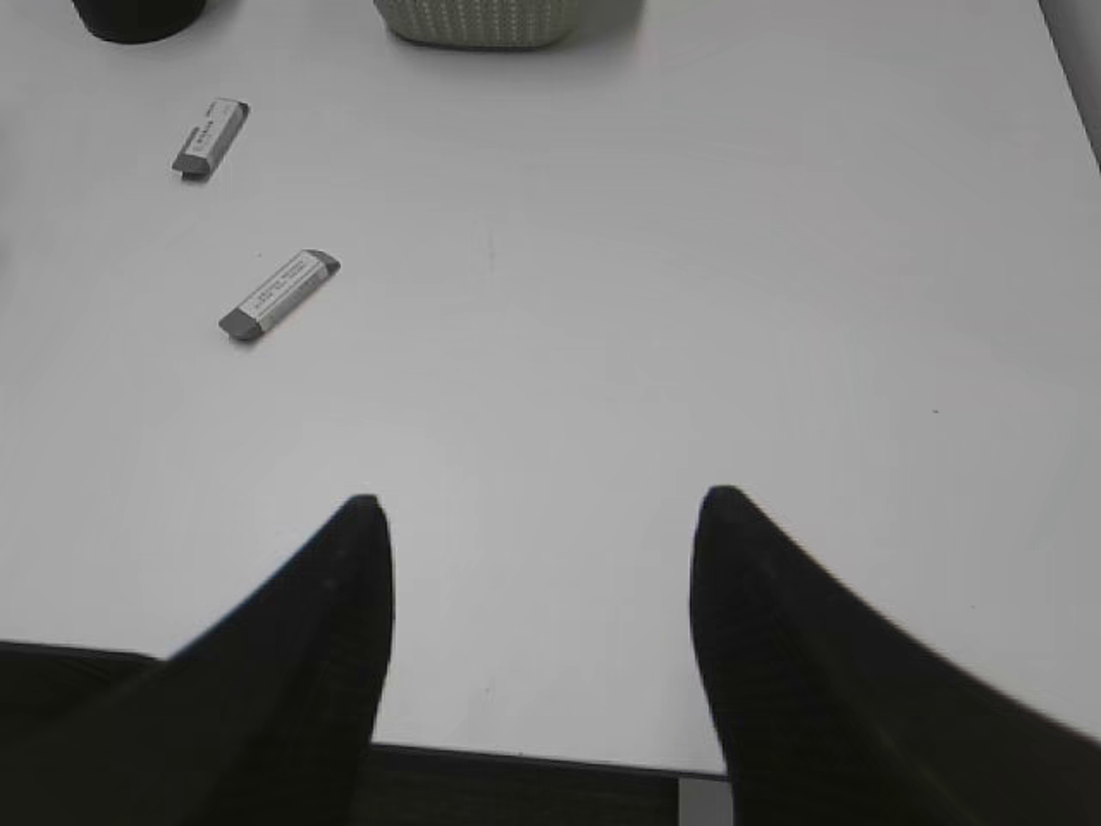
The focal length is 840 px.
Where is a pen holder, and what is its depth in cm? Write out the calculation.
Location: (460, 24)
Opposite edges: (389, 24), (575, 24)
Span in pixels = 575 - 389 = 186 px
True span: about 11.0 cm
Distance from the camera = focal length * true span / span in pixels = 840 * 11.0 / 186 = 49.7 cm
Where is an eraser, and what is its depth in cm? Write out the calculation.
Location: (312, 267)
Opposite edges: (231, 335), (325, 255)
Span in pixels = sqrt((325 - 231)^2 + (335 - 255)^2) = 123 px
True span: about 6.0 cm
Distance from the camera = focal length * true span / span in pixels = 840 * 6.0 / 123 = 41.0 cm
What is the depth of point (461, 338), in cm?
40.3
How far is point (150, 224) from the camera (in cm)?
44.1
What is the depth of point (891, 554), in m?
0.346
